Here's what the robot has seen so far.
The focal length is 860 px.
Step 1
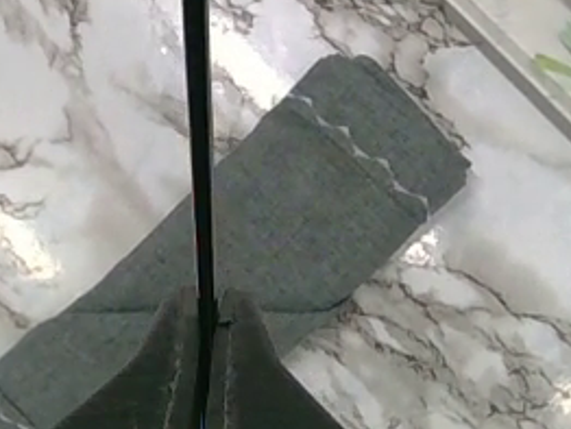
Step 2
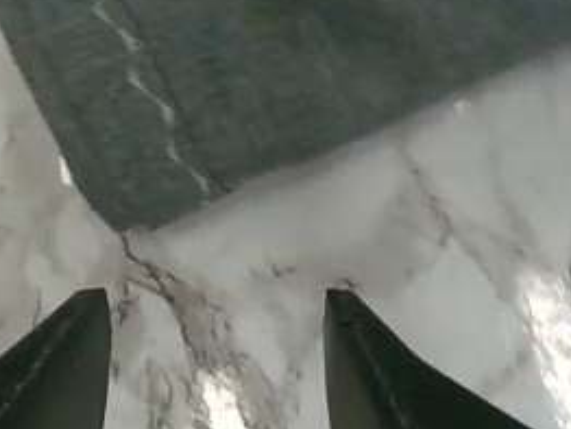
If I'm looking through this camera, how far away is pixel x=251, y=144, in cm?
roughly 24.1 centimetres

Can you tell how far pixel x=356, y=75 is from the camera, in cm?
roughly 23.9 centimetres

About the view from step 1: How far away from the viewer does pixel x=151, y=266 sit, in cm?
roughly 38.1 centimetres

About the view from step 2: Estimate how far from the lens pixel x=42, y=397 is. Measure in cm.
roughly 9.8 centimetres

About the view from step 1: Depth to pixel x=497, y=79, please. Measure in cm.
roughly 39.0 centimetres

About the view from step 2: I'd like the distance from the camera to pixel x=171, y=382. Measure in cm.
roughly 27.1 centimetres

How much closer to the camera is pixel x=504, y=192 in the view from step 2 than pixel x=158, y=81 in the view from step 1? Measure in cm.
16.3 centimetres

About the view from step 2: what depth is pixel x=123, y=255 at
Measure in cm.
roughly 27.4 centimetres

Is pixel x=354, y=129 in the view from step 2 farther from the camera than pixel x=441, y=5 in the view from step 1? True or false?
false

